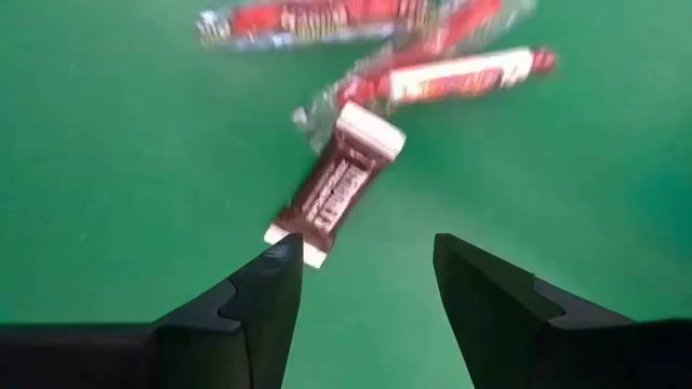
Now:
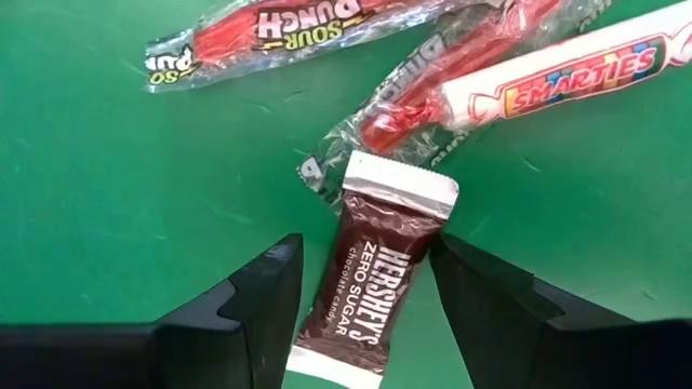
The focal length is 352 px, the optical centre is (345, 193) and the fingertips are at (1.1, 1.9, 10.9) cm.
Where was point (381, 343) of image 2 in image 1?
[331, 232]
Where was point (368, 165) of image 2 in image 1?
[355, 114]
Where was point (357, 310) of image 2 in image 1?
[324, 204]
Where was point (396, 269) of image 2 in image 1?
[356, 181]
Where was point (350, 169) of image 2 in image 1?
[344, 114]
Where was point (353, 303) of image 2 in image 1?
[323, 198]
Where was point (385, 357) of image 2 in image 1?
[332, 242]
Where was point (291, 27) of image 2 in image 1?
[302, 21]
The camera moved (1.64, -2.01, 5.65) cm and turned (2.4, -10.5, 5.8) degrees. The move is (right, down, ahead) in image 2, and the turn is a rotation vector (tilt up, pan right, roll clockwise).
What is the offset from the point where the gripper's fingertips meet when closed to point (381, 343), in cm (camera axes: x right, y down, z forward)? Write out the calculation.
Same point in image 1: (331, 232)
Lens distortion: small
Corrected for the turn = (331, 232) rotated by (-2.4, 10.5, -5.8) degrees = (401, 245)
Disparity in y = 245 - 343 = -98 px
Pixels from centre = 245 - 193 = 52 px
Depth = (focal length × move down - pixels from centre × move ahead) / disparity = (352 × (-2.01) - 52 × 5.65) / (-98) = (-707.52 - 293.8) / (-98) = -1001.32 / (-98) = 10.2 cm
Right of the camera = (x - centre x) × depth / focal length = (381 - 345) × 10.2 / 352 = 1.0 cm
Down from the camera = (y - centre y) × depth / focal length = (343 - 193) × 10.2 / 352 = 4.3 cm
Offset = (right, down, depth) - fingertips = (1.0, 4.3, 10.2) - (1.1, 1.9, 10.9) = (-0.1, 2.4, -0.7) cm
Between the fingers? no
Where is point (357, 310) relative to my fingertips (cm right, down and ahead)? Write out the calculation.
Same point in image 1: (324, 204)
Lens distortion: small
Corrected for the turn = (324, 204) rotated by (-2.4, 10.5, -5.8) degrees = (391, 218)
Disparity in y = 218 - 310 = -92 px
Pixels from centre = 218 - 193 = 25 px
Depth = (focal length × move down - pixels from centre × move ahead) / disparity = (352 × (-2.01) - 25 × 5.65) / (-92) = (-707.52 - 141.25) / (-92) = -848.77 / (-92) = 9.2 cm
Right of the camera = (x - centre x) × depth / focal length = (357 - 345) × 9.2 / 352 = 0.3 cm
Down from the camera = (y - centre y) × depth / focal length = (310 - 193) × 9.2 / 352 = 3.1 cm
Offset = (right, down, depth) - fingertips = (0.3, 3.1, 9.2) - (1.1, 1.9, 10.9) = (-0.8, 1.2, -1.7) cm
Between the fingers? yes
